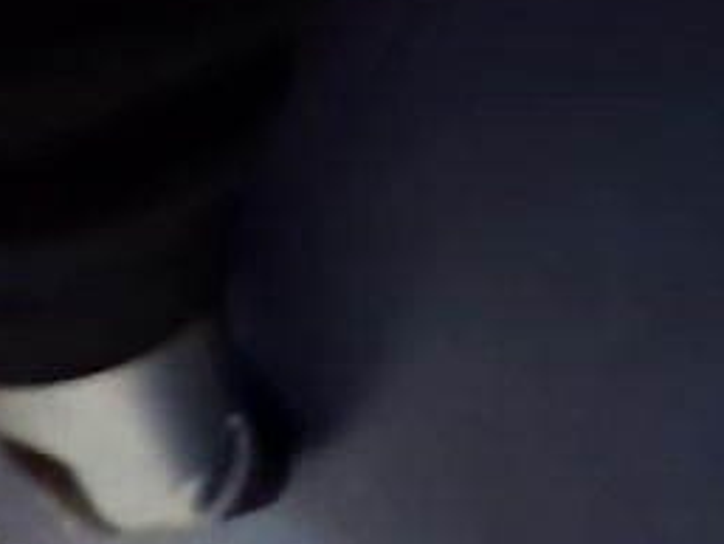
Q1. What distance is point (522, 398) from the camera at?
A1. About 7.6 cm.

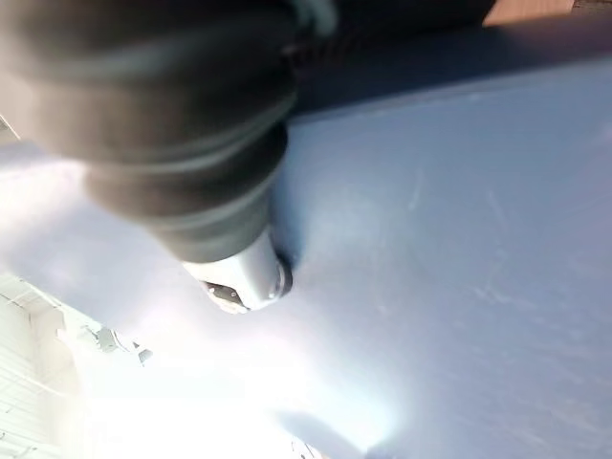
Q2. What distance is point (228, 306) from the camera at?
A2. About 9.8 cm.

